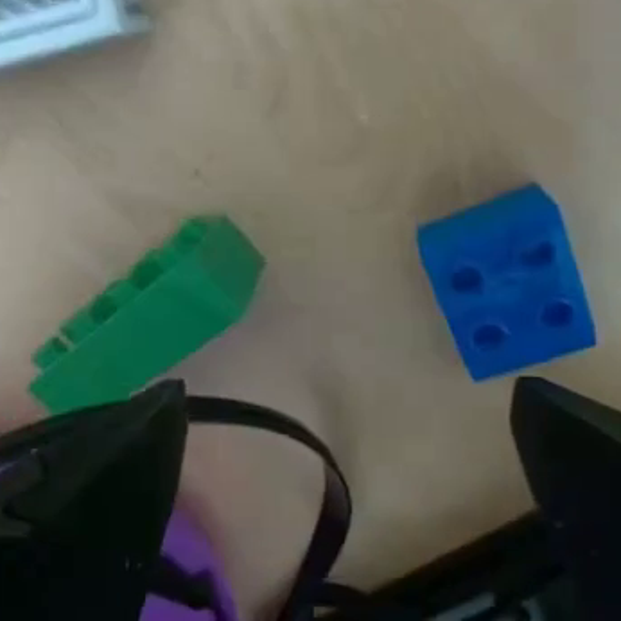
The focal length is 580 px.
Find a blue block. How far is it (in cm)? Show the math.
Pixel: (507, 282)
Opposite edges: (438, 306), (574, 261)
Apparent span = √((574 − 438)² + (306 − 261)²) = 143 px
Real span ≈ 3.3 cm
Depth = focal length × real span ÷ apparent span = 580 × 3.3 ÷ 143 = 13.4 cm
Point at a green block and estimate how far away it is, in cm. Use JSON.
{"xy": [155, 311], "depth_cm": 14.2}
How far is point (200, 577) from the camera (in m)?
0.187
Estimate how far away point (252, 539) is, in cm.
21.6
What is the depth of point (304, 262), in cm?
16.3
